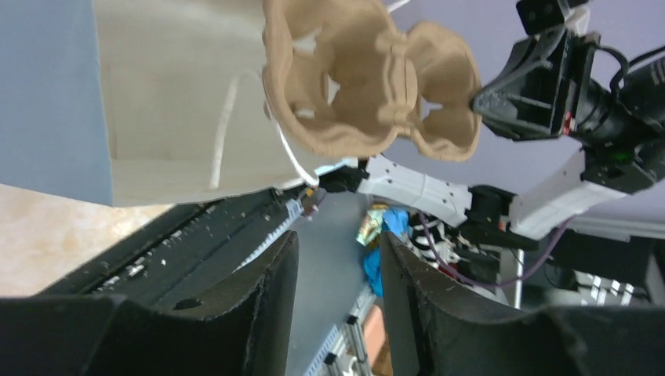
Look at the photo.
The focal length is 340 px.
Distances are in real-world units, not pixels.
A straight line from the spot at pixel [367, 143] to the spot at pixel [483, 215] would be 45.1 centimeters long.
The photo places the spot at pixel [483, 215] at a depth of 58.7 centimeters.
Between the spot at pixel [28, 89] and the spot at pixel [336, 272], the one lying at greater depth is the spot at pixel [336, 272].
